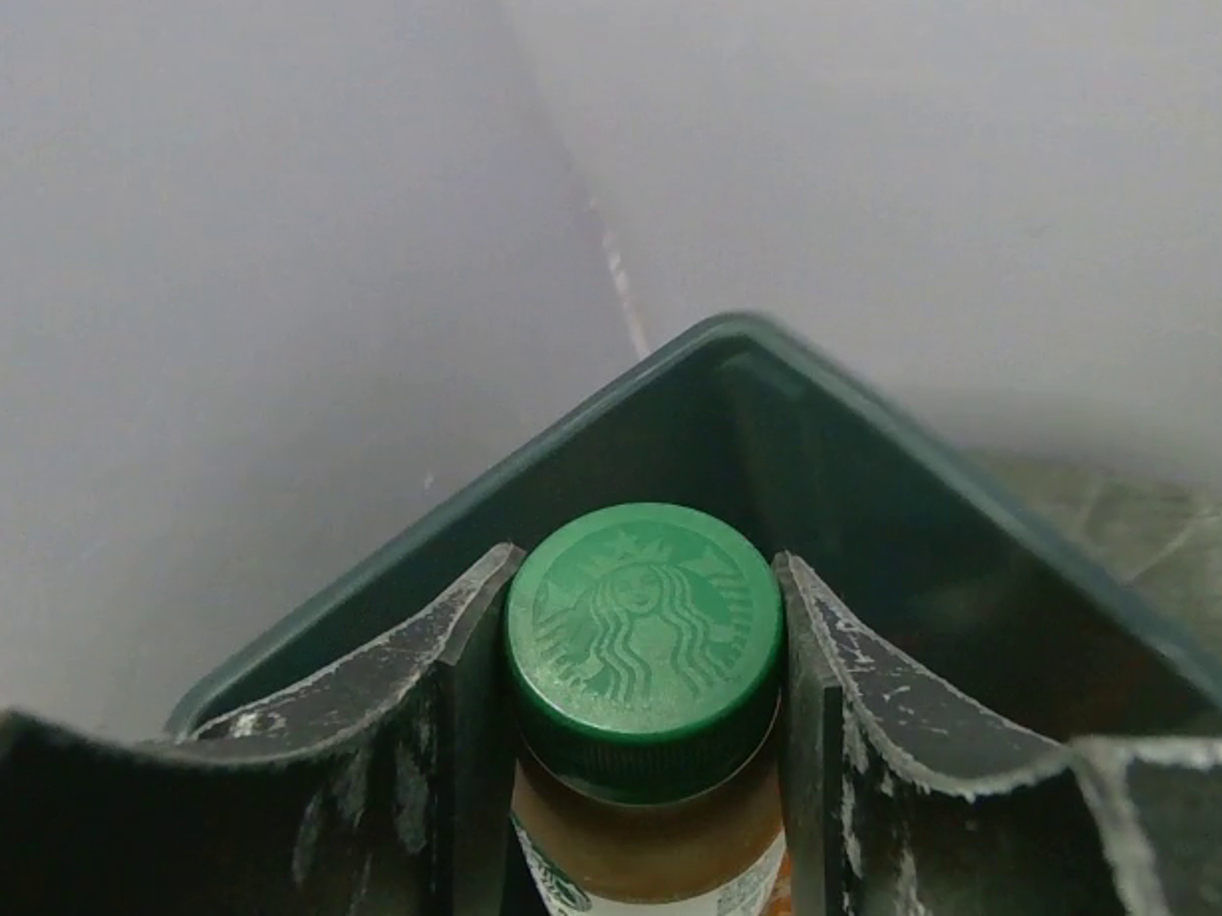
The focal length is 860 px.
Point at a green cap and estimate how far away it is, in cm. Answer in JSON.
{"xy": [644, 605], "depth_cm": 11.5}
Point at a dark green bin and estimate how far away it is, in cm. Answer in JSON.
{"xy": [740, 432], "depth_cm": 36.9}
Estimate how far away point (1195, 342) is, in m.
0.519
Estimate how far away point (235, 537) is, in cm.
39.8
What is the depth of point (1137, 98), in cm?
41.2
